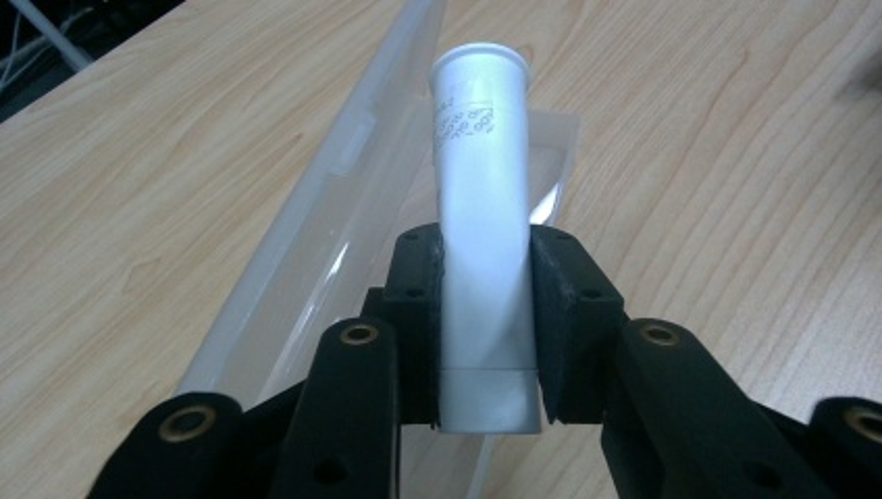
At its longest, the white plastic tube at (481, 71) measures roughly 8.6 centimetres.
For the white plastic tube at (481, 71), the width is 1.8 centimetres.
